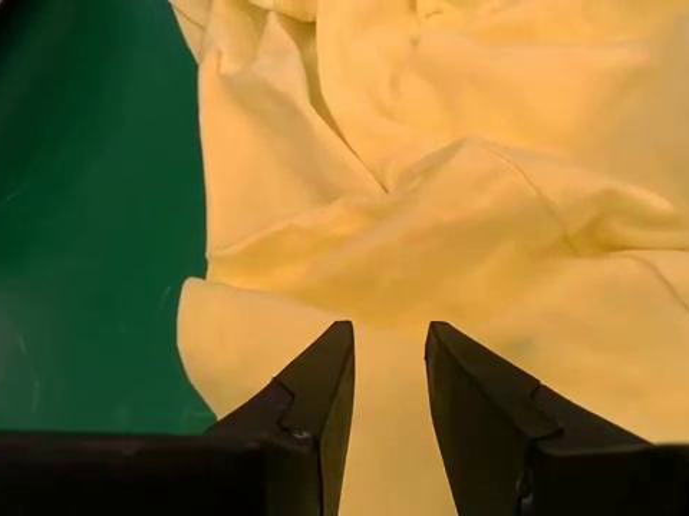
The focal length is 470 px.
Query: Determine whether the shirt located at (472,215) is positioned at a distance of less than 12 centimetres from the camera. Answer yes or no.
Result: No.
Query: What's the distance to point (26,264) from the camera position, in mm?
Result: 265 millimetres.
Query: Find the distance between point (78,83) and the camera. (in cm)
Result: 33.3 centimetres.
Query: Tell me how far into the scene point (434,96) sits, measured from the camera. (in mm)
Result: 212 millimetres.
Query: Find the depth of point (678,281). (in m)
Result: 0.139 metres.
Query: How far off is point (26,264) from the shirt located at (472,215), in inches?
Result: 10.0 inches.
